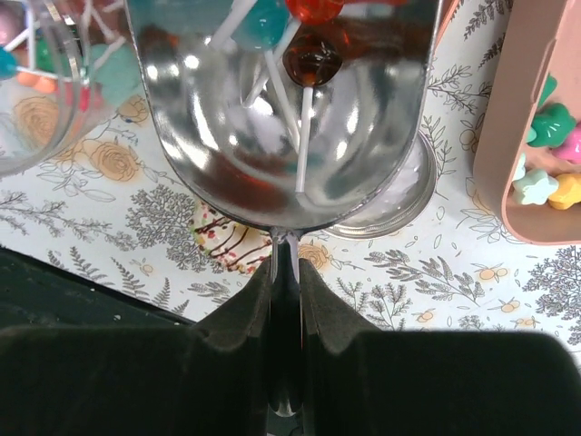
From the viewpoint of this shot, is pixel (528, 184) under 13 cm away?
No
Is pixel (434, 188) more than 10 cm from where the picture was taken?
Yes
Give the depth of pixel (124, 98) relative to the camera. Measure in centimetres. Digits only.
18.7
